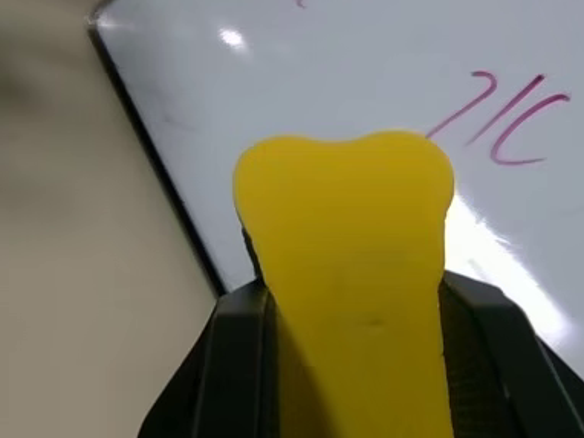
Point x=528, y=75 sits 7 in from the camera.
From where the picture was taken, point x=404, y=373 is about 4 in away.
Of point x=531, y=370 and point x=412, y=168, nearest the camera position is point x=531, y=370.
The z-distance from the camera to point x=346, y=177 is 4 in.
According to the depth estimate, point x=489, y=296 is 3 in from the camera.
